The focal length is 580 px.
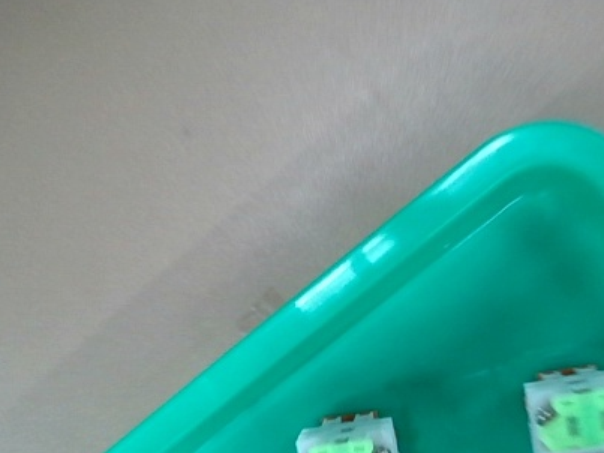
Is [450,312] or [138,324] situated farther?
[138,324]

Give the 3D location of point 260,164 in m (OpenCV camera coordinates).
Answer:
(-0.016, -0.024, 0.233)

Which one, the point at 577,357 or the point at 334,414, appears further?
the point at 334,414

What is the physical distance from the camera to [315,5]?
22.5 centimetres

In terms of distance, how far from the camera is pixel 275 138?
0.758ft

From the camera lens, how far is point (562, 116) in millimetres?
209

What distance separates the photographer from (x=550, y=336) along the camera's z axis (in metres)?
0.215

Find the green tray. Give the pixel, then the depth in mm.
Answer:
[490, 308], 218 mm

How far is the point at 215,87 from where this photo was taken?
0.769 feet

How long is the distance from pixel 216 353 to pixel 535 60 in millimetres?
169

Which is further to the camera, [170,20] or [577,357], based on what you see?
[170,20]

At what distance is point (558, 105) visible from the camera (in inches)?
8.24

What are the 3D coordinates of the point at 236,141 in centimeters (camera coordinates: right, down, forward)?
(-2.5, -3.3, 23.4)

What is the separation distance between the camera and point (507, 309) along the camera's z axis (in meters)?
0.217

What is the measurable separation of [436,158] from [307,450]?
4.74 inches

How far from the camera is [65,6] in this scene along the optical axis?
9.59 inches

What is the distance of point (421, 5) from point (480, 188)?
0.250 ft

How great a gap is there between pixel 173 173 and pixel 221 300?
0.054 metres
